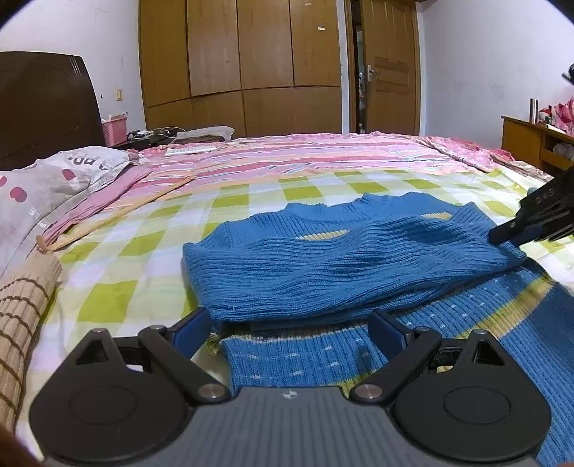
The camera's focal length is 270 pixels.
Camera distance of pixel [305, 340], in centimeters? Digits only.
16.6
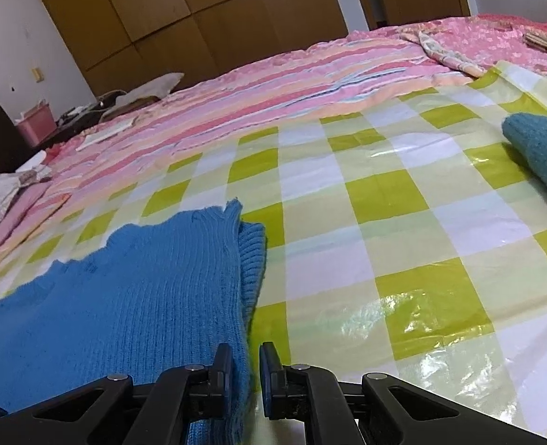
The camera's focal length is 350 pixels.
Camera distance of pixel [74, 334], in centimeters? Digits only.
21.1
